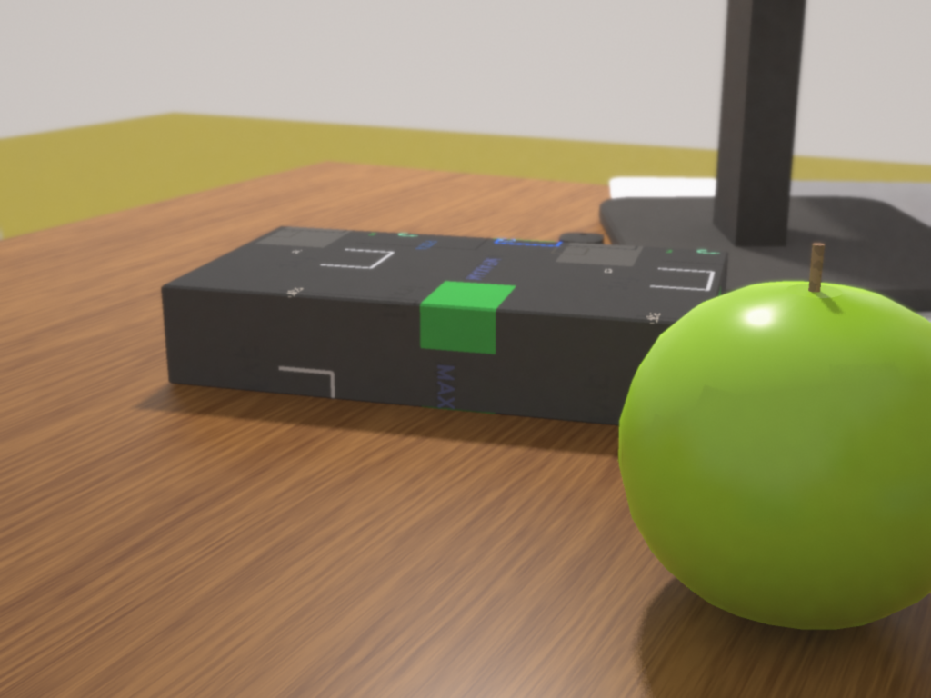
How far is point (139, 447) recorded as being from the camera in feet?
1.19

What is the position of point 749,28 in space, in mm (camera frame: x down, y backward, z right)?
(-149, -546, 132)

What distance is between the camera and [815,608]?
23.7 centimetres

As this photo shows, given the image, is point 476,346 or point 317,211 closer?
point 476,346

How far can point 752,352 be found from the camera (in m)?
0.24

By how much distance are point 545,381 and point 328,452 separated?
7.3 cm

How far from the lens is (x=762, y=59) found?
0.55 metres

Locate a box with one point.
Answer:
(433, 319)

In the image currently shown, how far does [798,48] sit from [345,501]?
0.34 m

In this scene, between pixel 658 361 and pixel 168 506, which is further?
pixel 168 506

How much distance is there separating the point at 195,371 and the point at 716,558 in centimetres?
22.9

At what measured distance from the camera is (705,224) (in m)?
0.63

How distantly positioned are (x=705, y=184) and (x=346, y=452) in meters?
0.50

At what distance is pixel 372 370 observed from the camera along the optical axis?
0.39m

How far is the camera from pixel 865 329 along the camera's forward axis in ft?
0.78

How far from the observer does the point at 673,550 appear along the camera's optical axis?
0.813ft

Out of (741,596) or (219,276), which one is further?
(219,276)

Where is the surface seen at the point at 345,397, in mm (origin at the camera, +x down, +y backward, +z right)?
(17, -400, -41)
